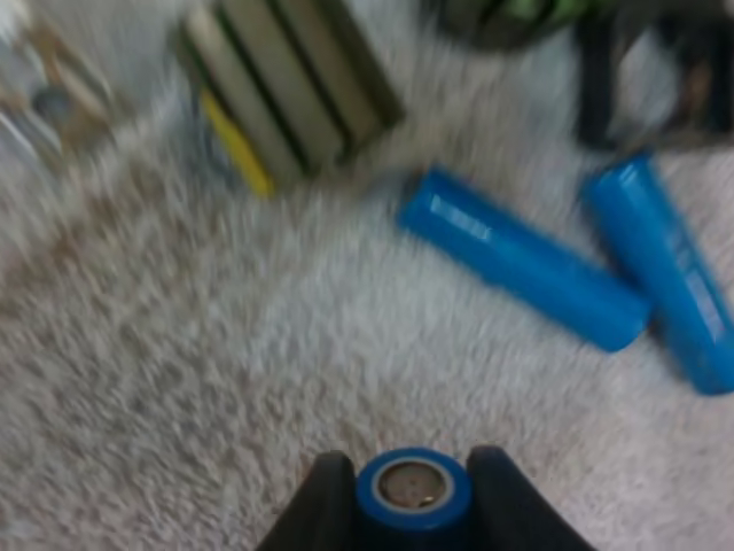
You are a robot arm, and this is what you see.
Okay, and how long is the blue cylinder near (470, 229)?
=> 0.064 m
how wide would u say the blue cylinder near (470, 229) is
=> 0.016 m
